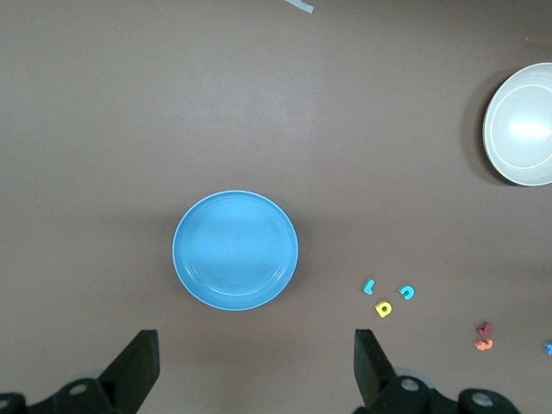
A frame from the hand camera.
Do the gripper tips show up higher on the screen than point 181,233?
No.
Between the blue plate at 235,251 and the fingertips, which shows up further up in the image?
The blue plate at 235,251 is further up in the image.
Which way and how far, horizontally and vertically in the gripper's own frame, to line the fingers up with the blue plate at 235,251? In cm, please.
It's 6.1 centimeters left and 3.9 centimeters down in the gripper's frame.
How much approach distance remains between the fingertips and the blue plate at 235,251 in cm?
38.6 centimeters ahead.
